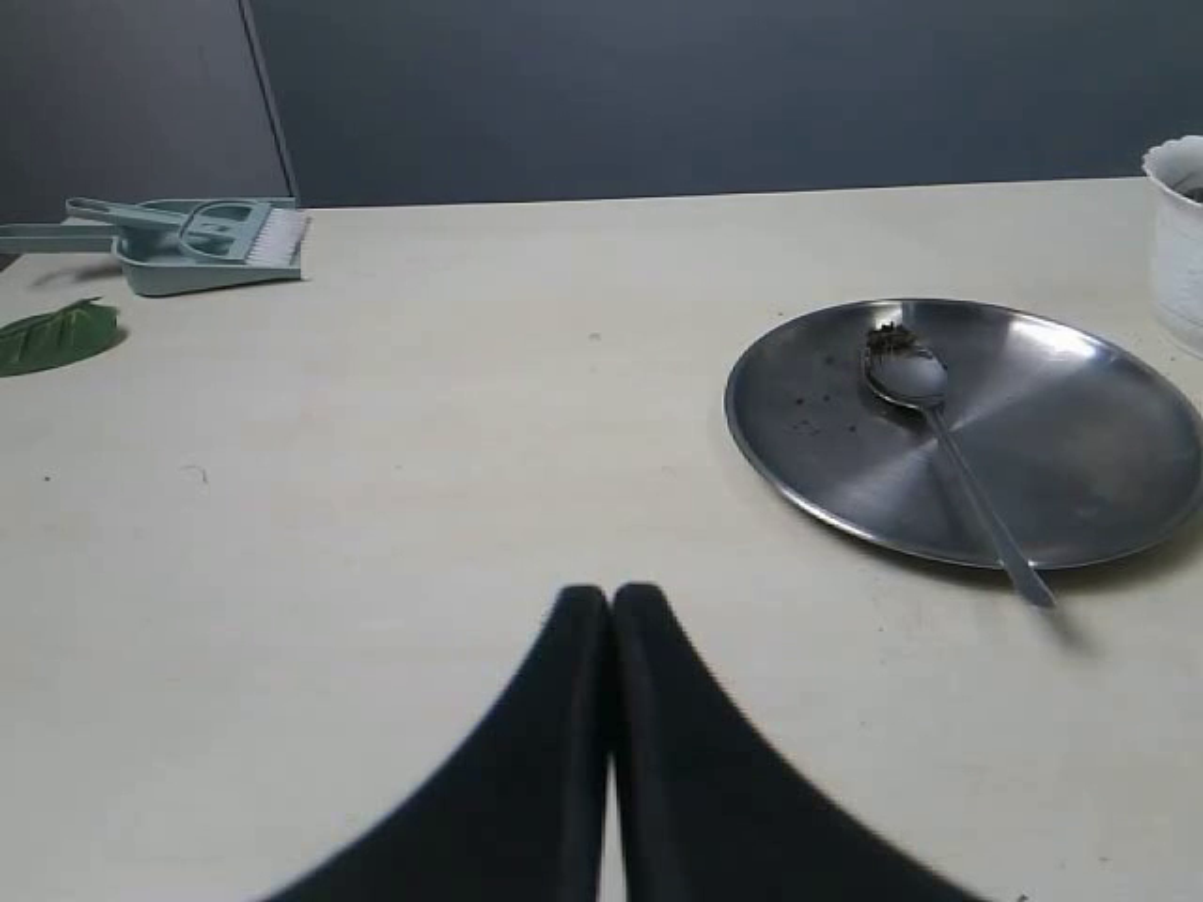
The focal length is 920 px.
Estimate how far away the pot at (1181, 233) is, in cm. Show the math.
True size ≈ 9.9 cm
Edges: (1171, 139), (1171, 333)
Size in the image = 333 − 139 = 194 px
Distance = focal length × true size / size in the image = 920 × 9.9 / 194 = 46.9 cm
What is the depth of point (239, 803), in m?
0.293
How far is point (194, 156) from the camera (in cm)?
101.4
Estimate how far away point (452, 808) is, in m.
0.069
